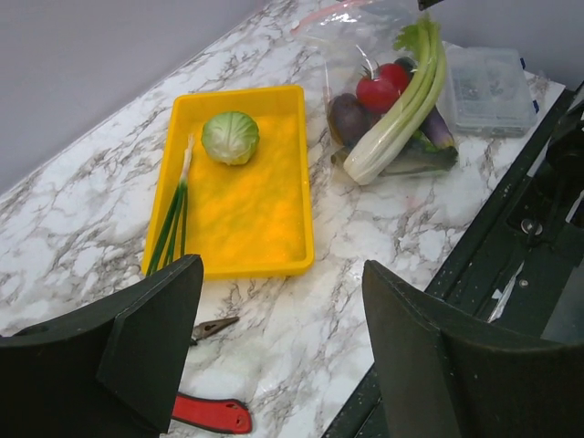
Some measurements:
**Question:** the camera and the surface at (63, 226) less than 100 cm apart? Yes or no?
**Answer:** Yes

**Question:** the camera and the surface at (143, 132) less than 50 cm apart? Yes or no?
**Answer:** No

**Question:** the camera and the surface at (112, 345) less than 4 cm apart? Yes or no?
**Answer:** No

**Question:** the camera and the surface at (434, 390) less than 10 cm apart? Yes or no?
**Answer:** Yes

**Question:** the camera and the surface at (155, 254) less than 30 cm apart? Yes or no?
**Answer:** No

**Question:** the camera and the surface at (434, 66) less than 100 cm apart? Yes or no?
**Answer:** Yes

